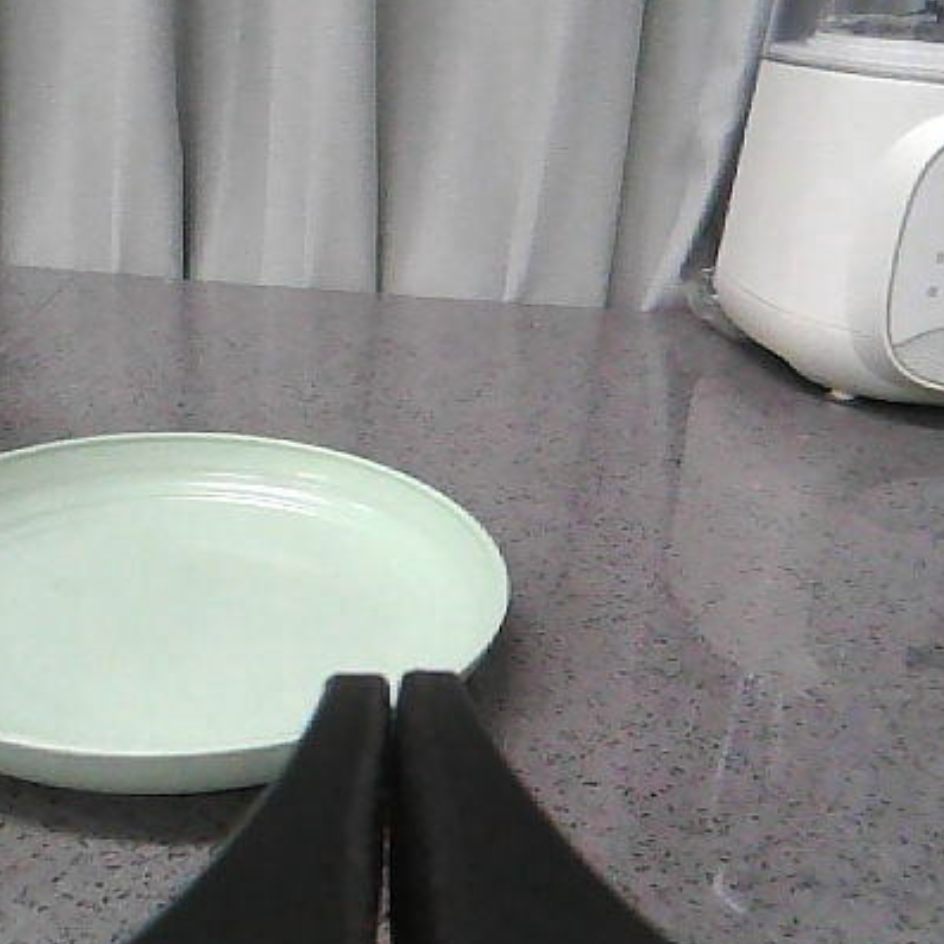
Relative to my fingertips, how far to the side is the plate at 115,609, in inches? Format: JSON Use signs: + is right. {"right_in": -3}
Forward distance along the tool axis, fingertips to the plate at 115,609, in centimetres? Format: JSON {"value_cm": 22}
